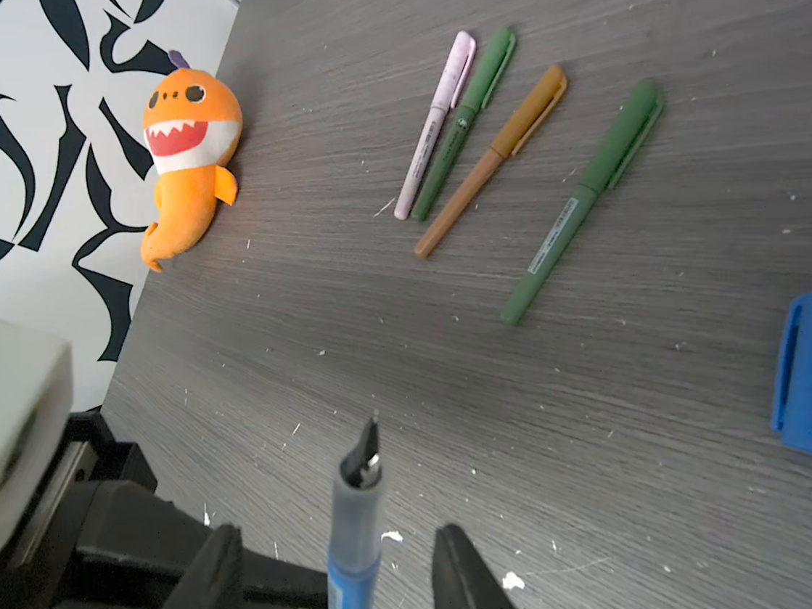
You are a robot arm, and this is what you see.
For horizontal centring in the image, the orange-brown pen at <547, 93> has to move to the left.
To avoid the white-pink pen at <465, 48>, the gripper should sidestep left.
